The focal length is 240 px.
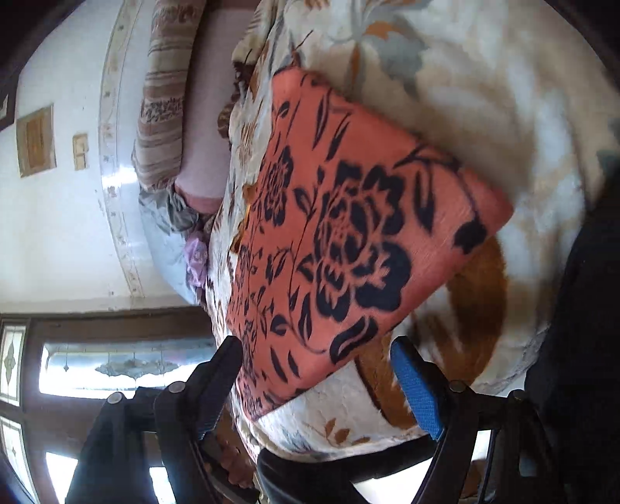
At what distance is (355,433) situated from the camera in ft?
0.581

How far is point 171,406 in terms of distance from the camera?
5.9 cm

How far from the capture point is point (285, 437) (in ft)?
1.022

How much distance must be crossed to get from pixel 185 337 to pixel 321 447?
4.309 ft

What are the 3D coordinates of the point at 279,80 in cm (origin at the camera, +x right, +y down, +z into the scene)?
(-3.3, -17.8, 16.7)

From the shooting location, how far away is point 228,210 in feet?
2.016

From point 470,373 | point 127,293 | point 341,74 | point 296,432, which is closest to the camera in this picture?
point 470,373

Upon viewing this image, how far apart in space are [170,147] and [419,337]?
74.1 cm

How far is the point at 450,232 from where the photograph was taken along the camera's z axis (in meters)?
0.062

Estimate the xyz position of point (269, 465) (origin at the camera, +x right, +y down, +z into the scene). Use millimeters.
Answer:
(-88, 378, 351)

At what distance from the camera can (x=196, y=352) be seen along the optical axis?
1.247 m

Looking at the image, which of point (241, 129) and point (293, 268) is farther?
point (241, 129)

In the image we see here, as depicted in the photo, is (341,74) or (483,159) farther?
(341,74)

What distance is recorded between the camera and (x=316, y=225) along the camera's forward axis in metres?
0.131

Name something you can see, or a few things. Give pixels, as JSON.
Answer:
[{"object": "blanket", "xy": [484, 97]}, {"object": "window", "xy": [116, 368]}, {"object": "white wall", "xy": [58, 232]}]

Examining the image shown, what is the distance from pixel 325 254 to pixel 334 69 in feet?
0.519

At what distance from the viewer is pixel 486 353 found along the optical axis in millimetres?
82

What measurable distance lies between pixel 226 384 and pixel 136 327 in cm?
155.4
